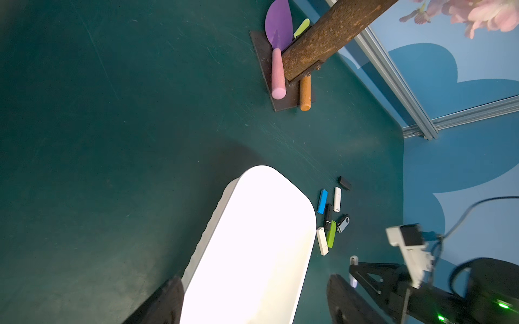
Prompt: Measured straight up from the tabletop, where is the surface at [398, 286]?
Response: about 13.7 cm

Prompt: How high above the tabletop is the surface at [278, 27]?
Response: about 1.8 cm

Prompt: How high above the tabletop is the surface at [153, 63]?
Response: about 0.0 cm

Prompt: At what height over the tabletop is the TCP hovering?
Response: about 17.8 cm

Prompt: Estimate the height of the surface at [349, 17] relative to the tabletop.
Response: about 14.6 cm

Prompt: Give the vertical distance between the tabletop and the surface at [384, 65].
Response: about 6.8 cm

